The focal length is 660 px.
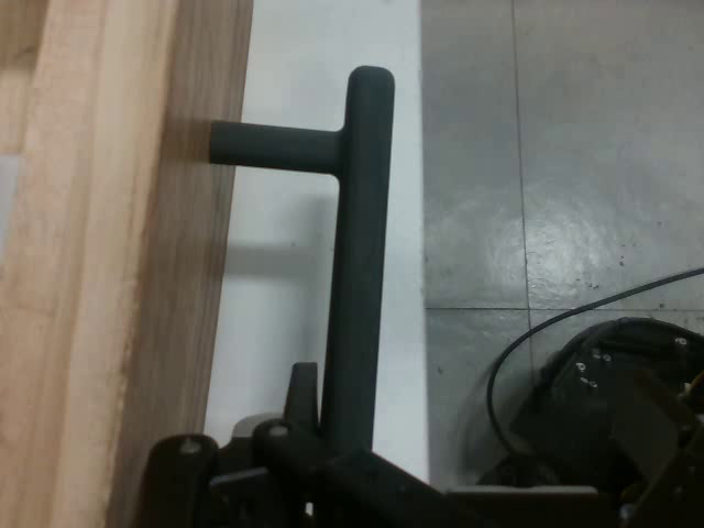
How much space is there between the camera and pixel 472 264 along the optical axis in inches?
36.09

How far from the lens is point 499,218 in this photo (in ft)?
3.057

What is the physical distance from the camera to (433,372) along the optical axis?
88.3 centimetres

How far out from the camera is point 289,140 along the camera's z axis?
19.1cm

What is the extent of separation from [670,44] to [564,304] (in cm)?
44.8

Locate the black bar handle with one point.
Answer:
(356,253)

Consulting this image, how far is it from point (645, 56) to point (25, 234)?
1.064 m

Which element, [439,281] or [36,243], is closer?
[36,243]

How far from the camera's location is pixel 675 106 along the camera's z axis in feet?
3.258

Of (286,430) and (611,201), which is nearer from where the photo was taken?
(286,430)

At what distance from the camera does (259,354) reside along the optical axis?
0.873 feet

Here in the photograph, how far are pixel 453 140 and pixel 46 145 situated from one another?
2.893 feet

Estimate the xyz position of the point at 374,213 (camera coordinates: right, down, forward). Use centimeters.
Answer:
(0.6, -1.4, 18.5)

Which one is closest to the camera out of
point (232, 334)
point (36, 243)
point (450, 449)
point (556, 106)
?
point (36, 243)

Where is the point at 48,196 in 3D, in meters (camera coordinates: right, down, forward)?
(-0.054, -0.012, 0.119)

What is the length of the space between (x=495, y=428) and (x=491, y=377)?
0.215 ft

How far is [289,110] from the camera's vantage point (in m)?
0.292

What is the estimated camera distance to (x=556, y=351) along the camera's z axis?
89.3 centimetres
